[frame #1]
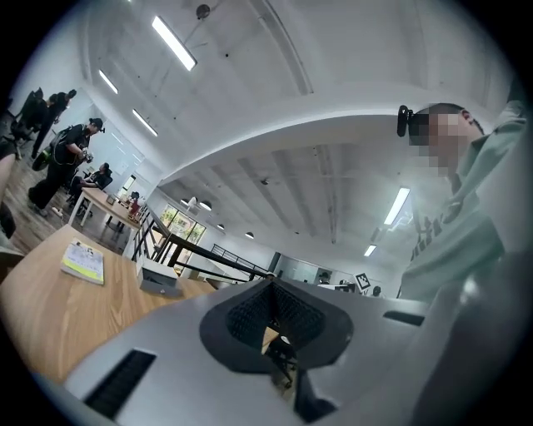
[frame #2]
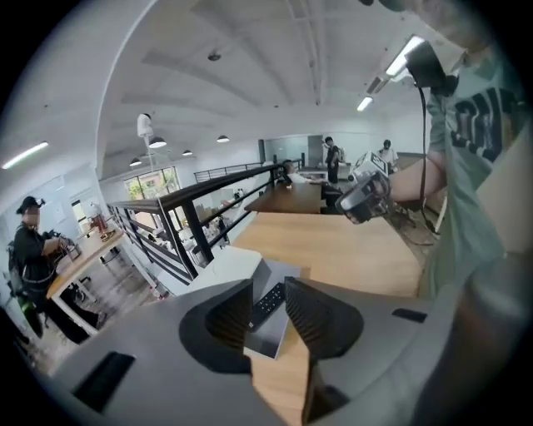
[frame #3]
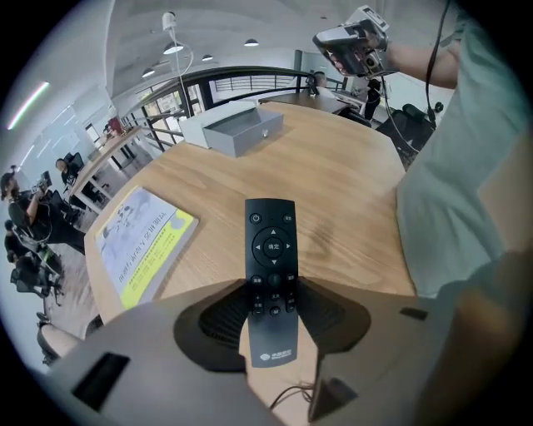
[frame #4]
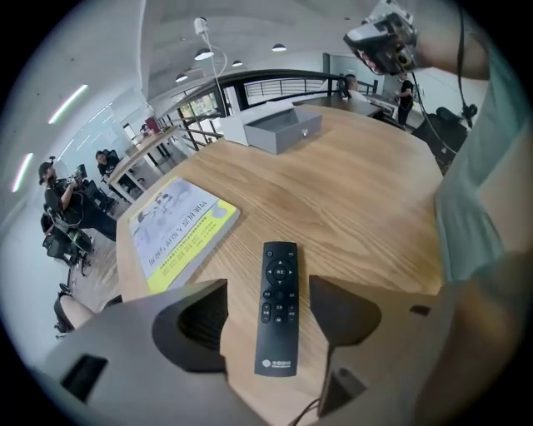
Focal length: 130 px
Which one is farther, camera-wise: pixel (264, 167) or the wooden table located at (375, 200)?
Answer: pixel (264, 167)
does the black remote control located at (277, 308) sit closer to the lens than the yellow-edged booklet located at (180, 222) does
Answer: yep
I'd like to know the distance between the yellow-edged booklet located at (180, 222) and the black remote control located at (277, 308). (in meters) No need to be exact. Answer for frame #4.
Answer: 0.2 m
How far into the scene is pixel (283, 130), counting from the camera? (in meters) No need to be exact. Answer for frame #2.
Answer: 5.0 m
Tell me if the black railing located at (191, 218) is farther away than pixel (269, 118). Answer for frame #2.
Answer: nope
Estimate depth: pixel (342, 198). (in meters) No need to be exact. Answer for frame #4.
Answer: 0.2 m
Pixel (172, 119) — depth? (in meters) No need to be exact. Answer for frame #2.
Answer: 3.3 m
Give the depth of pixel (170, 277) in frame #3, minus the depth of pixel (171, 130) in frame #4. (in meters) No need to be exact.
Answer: -0.9 m
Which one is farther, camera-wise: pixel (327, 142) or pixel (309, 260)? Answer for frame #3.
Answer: pixel (327, 142)
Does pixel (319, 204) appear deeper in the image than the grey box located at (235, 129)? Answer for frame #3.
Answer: nope
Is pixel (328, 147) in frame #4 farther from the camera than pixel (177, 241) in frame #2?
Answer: nope
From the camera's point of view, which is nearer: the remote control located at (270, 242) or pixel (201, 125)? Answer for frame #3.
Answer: the remote control located at (270, 242)
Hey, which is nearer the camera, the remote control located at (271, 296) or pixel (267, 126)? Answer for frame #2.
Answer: the remote control located at (271, 296)
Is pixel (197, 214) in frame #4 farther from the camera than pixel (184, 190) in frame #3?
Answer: nope
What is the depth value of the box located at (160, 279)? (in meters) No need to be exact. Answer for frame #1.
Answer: 0.6 m
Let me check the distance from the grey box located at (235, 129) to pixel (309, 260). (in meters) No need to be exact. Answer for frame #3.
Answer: 0.5 m
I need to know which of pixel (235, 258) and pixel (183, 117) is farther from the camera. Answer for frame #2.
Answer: pixel (183, 117)
